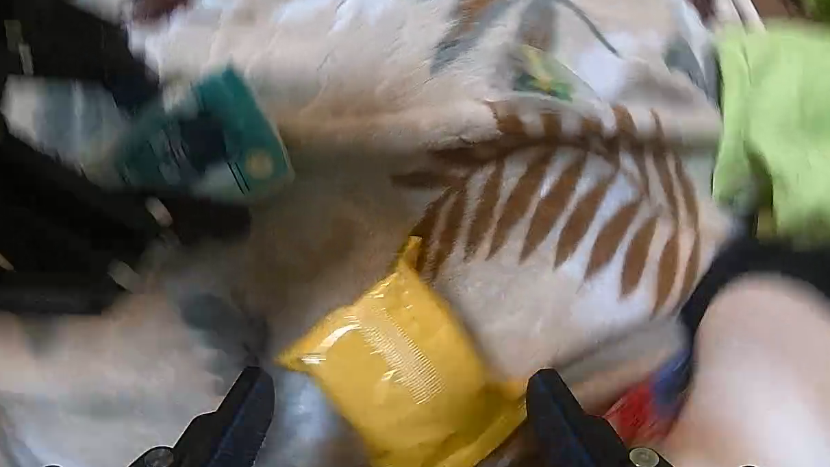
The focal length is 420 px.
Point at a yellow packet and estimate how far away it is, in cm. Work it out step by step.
Pixel: (406, 378)
Endpoints: (352, 427), (467, 333)
Size in the image = √((467 - 352)² + (427 - 333)²) = 149 px
True size ≈ 4.8 cm
Distance = focal length · true size / size in the image = 420 · 4.8 / 149 = 13.5 cm
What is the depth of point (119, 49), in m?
0.117
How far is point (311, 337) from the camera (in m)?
0.136
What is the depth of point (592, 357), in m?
0.162
